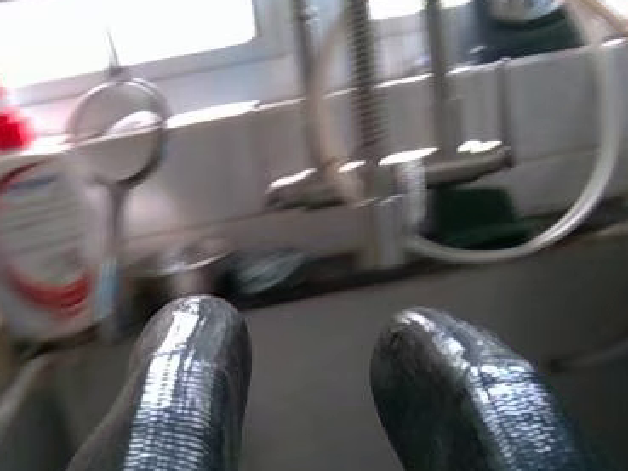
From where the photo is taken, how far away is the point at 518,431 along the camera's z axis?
6.5 cm

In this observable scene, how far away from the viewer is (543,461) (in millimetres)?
61

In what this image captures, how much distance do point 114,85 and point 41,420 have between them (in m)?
0.246

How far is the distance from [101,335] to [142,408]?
43.5cm

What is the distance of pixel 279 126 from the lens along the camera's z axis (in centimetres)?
52.3

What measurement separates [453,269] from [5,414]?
320 millimetres

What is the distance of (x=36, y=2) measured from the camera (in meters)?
0.520

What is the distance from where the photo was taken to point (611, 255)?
0.528m

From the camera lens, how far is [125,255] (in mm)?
497

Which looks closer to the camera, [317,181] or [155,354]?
[155,354]

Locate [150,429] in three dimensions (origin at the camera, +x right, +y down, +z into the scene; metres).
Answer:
(-0.015, 0.018, 0.062)

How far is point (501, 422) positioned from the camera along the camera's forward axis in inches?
2.60

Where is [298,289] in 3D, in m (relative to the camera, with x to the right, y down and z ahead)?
(-0.011, 0.039, 0.490)

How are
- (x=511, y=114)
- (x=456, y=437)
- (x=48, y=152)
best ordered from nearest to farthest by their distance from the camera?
(x=456, y=437) < (x=48, y=152) < (x=511, y=114)

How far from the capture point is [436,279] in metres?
0.508

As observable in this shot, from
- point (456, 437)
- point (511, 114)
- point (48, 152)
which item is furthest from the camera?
point (511, 114)

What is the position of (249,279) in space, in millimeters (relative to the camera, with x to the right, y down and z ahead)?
(-47, 32, 491)

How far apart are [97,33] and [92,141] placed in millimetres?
88

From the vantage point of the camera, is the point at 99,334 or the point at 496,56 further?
the point at 496,56

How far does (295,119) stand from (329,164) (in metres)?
0.056

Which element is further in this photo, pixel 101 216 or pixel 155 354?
pixel 101 216

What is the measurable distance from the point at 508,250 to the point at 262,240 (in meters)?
0.183

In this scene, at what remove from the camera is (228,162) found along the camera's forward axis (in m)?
0.530
